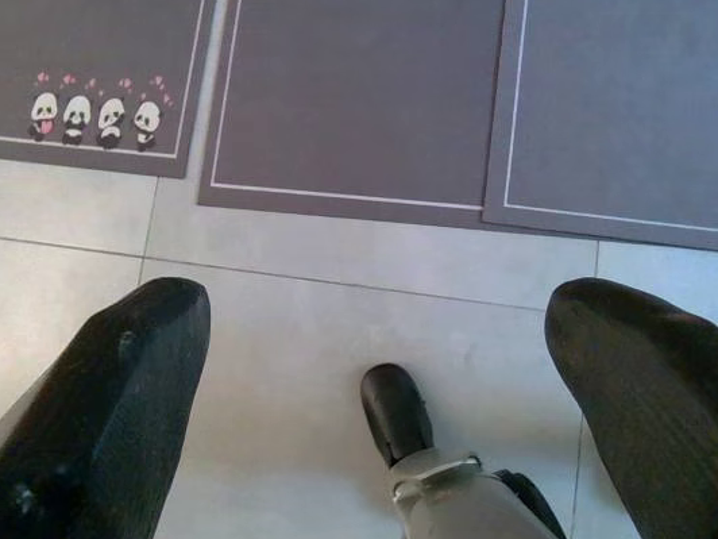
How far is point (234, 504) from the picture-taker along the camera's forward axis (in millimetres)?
666

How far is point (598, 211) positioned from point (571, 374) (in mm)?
644

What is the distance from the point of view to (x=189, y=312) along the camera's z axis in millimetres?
90

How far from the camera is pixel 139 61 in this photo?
2.371ft

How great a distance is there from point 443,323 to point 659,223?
0.948 ft

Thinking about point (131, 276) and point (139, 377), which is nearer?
point (139, 377)

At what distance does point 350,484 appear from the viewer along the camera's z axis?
66.3 cm

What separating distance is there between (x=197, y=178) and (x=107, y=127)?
5.64 inches

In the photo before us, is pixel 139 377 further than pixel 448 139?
No

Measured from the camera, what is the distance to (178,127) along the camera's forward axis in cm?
71.3

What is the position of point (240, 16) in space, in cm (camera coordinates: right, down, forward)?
(-15.7, -33.6, 72.1)

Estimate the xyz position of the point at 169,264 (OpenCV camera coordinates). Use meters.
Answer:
(-0.244, -0.007, 0.702)

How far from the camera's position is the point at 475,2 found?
706 millimetres

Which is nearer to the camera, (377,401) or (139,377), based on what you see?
(139,377)

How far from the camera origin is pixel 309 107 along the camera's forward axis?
70.8 centimetres

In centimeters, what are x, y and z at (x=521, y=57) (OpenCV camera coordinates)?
(20.6, -26.9, 69.7)

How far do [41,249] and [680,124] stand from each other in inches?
32.57

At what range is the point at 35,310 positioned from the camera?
2.298ft

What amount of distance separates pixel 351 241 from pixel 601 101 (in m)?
0.356

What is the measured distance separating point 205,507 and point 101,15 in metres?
0.657

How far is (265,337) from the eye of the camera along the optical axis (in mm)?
689
